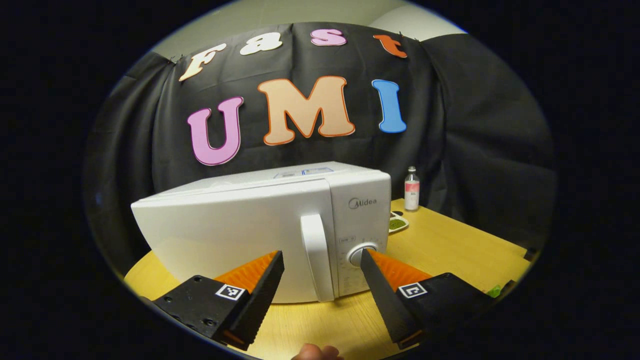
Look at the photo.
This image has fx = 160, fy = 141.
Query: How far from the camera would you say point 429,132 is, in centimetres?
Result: 64.5 centimetres.
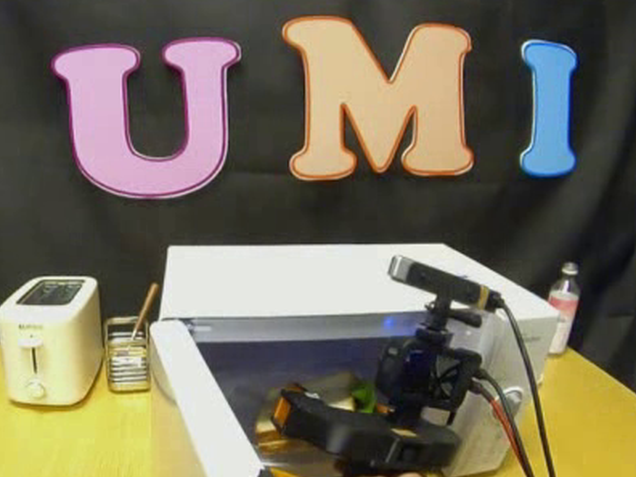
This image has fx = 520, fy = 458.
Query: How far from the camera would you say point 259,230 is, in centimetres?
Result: 90.0 centimetres.
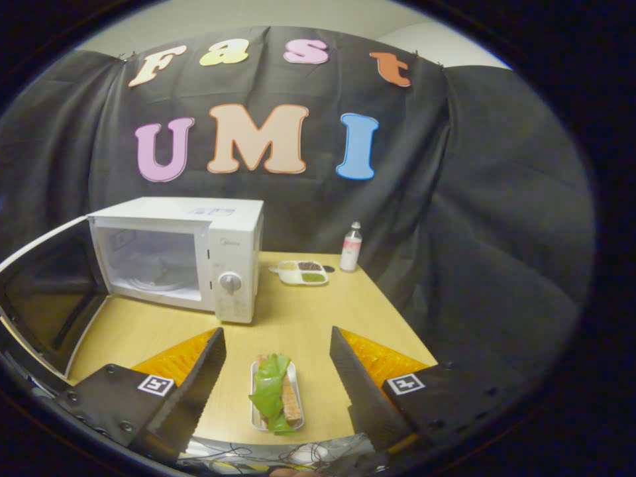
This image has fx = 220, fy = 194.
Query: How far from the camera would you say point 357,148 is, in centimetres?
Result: 79.2 centimetres.
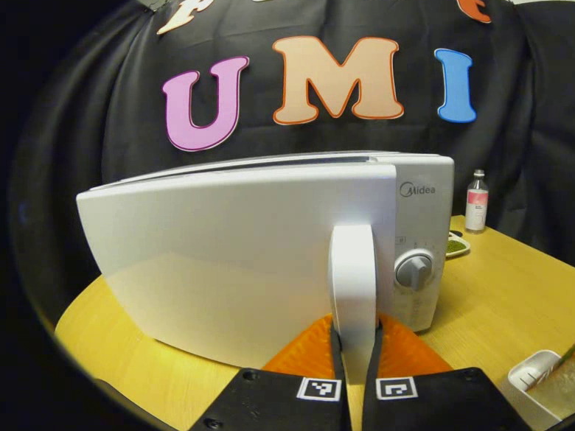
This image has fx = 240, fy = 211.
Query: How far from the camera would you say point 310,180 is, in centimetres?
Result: 11.8 centimetres.
